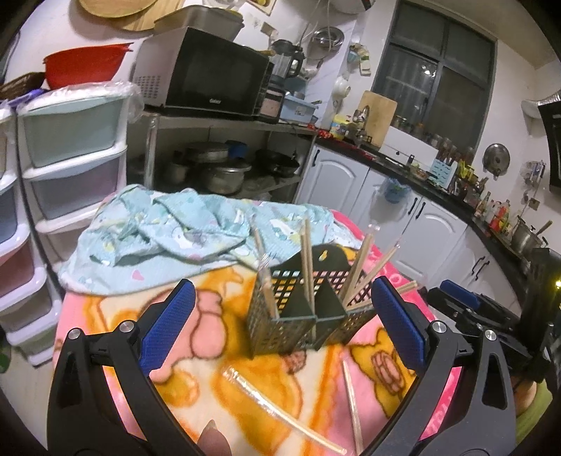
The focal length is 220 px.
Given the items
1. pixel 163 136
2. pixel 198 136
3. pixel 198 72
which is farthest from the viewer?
pixel 198 136

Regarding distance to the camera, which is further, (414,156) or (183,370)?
(414,156)

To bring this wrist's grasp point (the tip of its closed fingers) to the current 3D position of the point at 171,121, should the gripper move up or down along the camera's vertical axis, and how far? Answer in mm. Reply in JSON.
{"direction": "up", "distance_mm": 320}

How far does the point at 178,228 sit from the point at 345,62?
185.0 centimetres

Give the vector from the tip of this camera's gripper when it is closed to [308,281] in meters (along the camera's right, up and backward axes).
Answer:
(0.036, -0.040, -0.142)

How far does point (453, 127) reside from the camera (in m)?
1.336

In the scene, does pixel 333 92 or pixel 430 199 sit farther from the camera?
pixel 333 92

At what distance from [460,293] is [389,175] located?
1.251 meters

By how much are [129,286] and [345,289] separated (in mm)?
349

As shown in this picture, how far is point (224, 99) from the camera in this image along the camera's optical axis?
63.6 cm

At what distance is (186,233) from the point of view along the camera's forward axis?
41.4 cm

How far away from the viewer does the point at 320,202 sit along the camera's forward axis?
5.169 feet

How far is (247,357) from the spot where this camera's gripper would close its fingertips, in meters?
0.212

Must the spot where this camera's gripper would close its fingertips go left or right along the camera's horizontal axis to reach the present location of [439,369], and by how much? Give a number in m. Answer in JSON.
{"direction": "right", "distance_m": 0.051}

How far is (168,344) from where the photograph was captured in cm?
7.5

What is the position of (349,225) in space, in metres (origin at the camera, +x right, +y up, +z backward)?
(0.242, -0.004, -0.734)

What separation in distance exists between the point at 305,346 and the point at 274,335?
0.274ft

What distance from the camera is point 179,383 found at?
0.197 meters

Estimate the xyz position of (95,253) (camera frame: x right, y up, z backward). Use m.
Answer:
(-0.338, -0.054, -0.284)

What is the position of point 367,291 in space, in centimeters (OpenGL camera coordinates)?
(13.6, -10.5, -30.5)

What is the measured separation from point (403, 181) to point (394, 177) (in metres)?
0.066

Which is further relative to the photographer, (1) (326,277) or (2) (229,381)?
(1) (326,277)

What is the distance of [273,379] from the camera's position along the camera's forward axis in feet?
0.805

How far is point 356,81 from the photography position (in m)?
1.582

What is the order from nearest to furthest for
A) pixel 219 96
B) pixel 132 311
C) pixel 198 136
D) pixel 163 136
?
pixel 132 311 < pixel 219 96 < pixel 163 136 < pixel 198 136

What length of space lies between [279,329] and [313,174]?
1401 mm

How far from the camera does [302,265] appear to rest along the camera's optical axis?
0.264 metres
